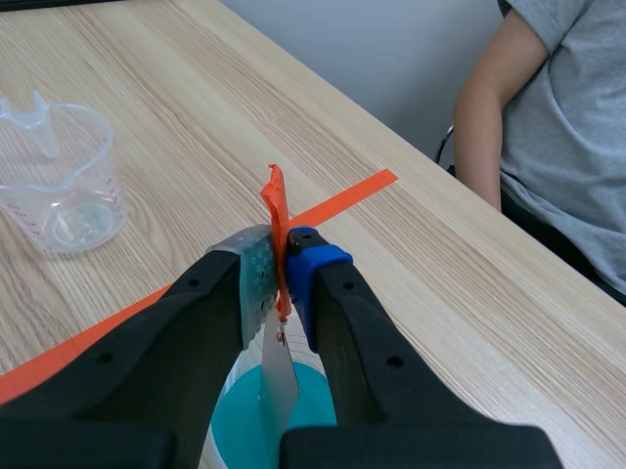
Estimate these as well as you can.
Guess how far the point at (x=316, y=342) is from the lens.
106 mm, roughly.
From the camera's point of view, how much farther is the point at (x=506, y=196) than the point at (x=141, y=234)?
Approximately 308 mm.
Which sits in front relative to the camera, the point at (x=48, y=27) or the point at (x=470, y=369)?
Pretty sure it's the point at (x=470, y=369).
